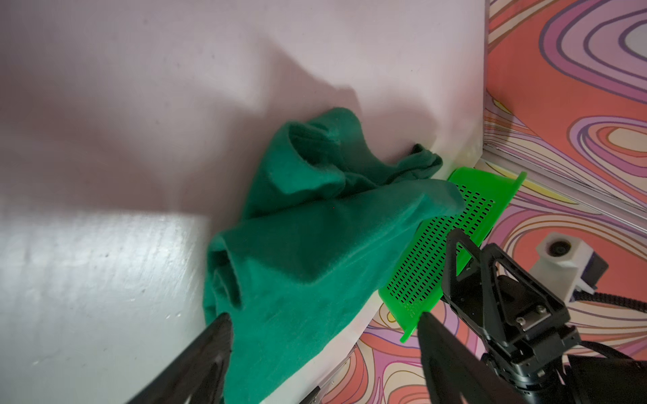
The point at (x=368, y=124) is how far from the camera? Answer: 6.2 inches
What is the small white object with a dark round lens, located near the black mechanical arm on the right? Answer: A camera
What's the depth of the point at (x=185, y=88) in this frame? Answer: 2.9 inches
How far back from the lens is the point at (x=158, y=291)? Answer: 4.2 inches
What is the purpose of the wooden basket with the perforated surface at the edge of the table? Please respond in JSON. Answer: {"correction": "The perforated basket appears to be bright green plastic, not wood.", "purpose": "It is probably for holding items, although its exact use is not evident from the photo."}
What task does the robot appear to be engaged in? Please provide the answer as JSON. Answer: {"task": "manipulating a piece of green fabric on a table, possibly to fold or move it"}
how about the green cloth near (x=315, y=244), is it farther than 2 inches from the camera Answer: Yes
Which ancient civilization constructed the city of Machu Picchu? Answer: The Inca civilization
